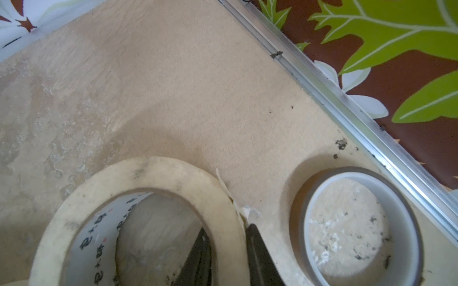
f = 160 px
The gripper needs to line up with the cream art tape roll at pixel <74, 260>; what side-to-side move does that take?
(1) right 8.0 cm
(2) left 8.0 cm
2
